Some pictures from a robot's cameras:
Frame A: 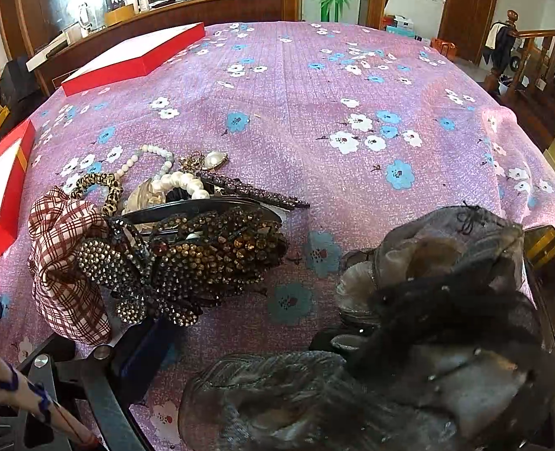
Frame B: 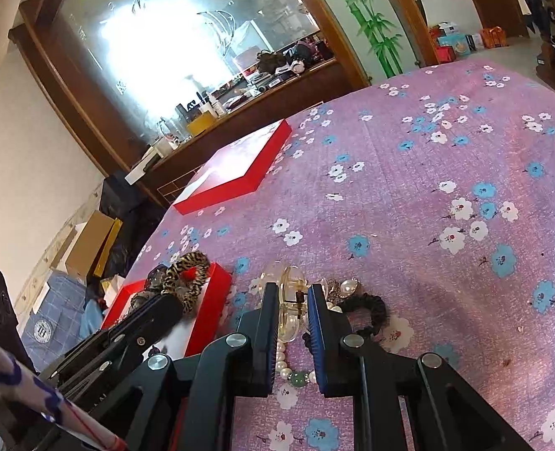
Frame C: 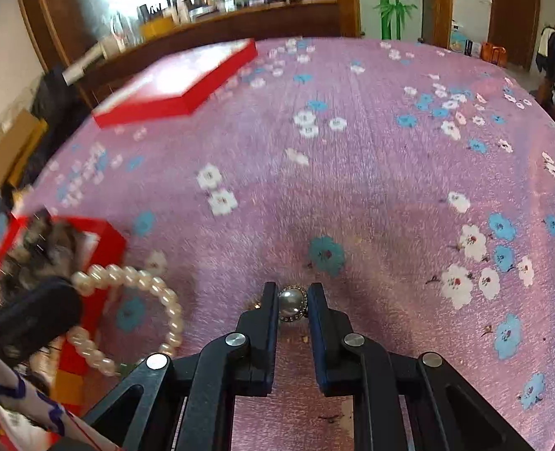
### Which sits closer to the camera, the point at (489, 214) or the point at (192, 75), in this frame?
Should be the point at (489, 214).

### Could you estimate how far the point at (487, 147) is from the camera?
Maybe 18.1 cm.

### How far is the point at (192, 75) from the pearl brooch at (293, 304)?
They're about 33.8 cm apart.

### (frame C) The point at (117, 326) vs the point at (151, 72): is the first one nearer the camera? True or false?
true

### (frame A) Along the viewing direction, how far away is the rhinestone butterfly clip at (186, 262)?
Looks like 7.9 cm.

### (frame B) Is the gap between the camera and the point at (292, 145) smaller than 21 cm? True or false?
false

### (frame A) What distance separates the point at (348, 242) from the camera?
Approximately 13.2 cm.

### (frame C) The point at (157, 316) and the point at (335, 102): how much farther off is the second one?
Just about 11.0 cm.

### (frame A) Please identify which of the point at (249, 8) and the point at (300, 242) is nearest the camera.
The point at (300, 242) is the nearer one.

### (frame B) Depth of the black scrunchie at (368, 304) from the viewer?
Its depth is about 17.9 cm.

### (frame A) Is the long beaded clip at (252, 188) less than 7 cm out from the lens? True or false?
false

